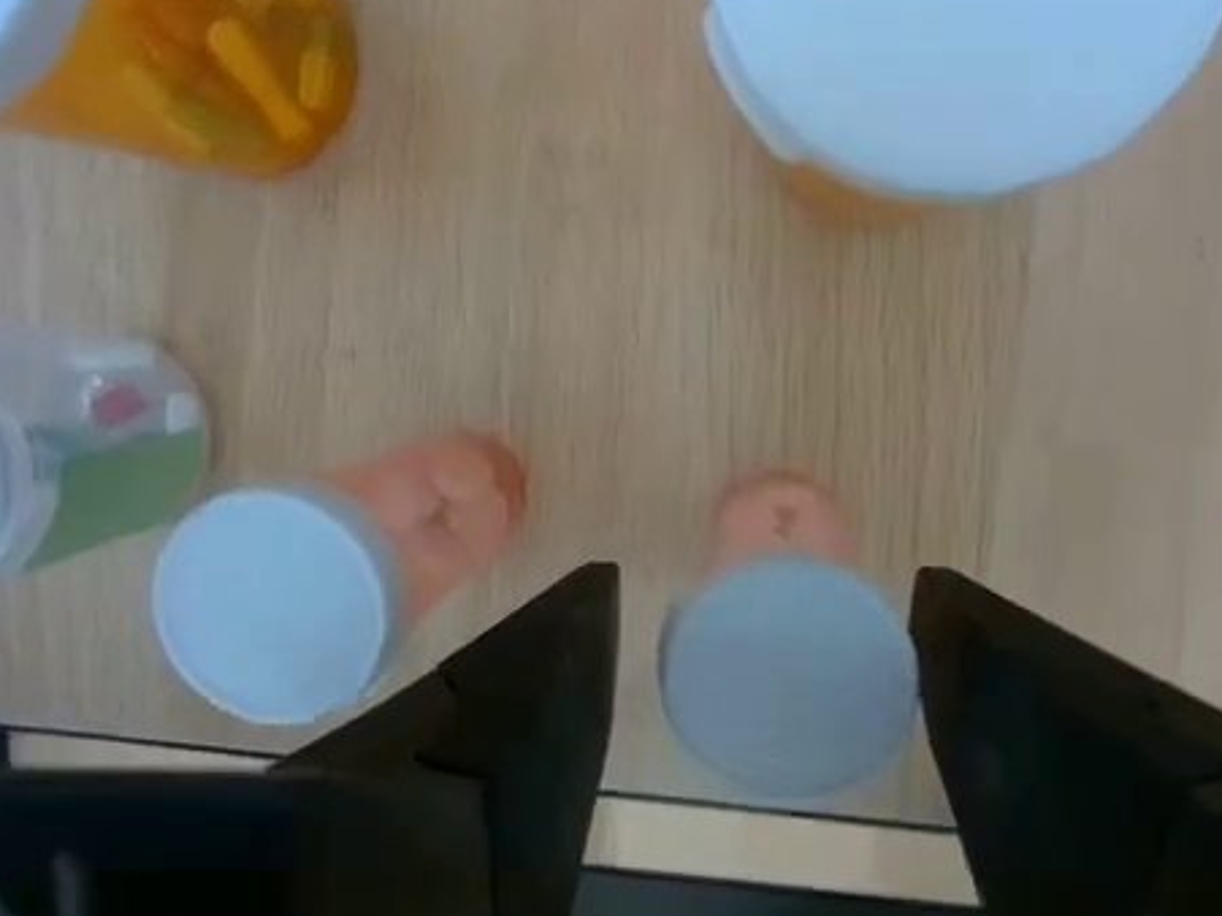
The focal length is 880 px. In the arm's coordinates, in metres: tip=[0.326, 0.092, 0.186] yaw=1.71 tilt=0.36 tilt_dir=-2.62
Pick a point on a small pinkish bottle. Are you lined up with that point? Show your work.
Small pinkish bottle: pixel (784, 670)
Going straight down, the gripper lands at: (771, 609)
Gap right in the picture ≈ 0.003 m
Gap up in the picture ≈ 0.000 m
Picture right, in the arm's axes = (cos(yaw), sin(yaw)) = (cos(1.71), sin(1.71)) = (-0.139, 0.990)
Picture up, in the arm's axes = (-sin(yaw), cos(yaw)) = (-0.990, -0.139)
Move = gap right × picture right + gap up × picture up = 0.003 × (-0.139, 0.990) + 0.000 × (-0.990, -0.139) = (0.000, 0.003) m
Goal = tip + move = (0.326, 0.092) + (0.000, 0.003) = (0.326, 0.095) m
Distance to move = √(0.000² + 0.003²) = 0.003 m
Lined up (within 0.02 m)? 0.003 < 0.02, so yes
